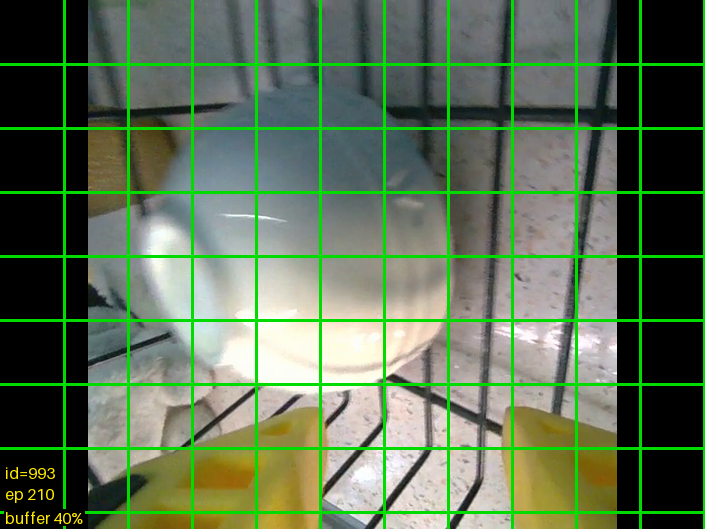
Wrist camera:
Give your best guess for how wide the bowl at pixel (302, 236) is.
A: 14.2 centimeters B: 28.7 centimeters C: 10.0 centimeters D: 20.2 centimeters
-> C: 10.0 centimeters
